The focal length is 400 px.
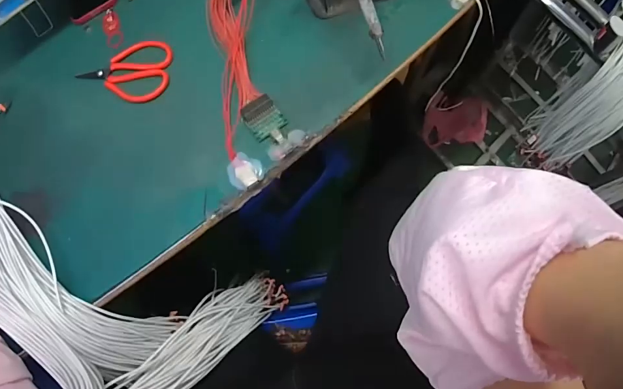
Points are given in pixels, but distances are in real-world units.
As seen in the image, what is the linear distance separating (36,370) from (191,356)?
19.5 centimetres

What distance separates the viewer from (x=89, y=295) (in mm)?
372

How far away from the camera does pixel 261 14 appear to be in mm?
433

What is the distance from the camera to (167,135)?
0.40m

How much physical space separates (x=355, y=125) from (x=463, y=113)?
1.346 ft

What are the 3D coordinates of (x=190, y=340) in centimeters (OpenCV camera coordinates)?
(-14.6, 19.4, 47.8)

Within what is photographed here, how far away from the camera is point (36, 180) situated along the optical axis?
39.9 centimetres

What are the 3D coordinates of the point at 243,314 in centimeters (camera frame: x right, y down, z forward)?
(-9.4, 18.0, 56.7)

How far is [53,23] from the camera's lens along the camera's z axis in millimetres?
440

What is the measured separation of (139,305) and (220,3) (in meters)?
0.46

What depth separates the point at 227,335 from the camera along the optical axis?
52.4cm

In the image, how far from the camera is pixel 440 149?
4.011ft

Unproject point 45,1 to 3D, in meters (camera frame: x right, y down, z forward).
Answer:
(-0.376, -0.256, 0.427)

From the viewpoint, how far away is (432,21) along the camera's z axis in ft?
1.41

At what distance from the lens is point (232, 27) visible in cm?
41.5
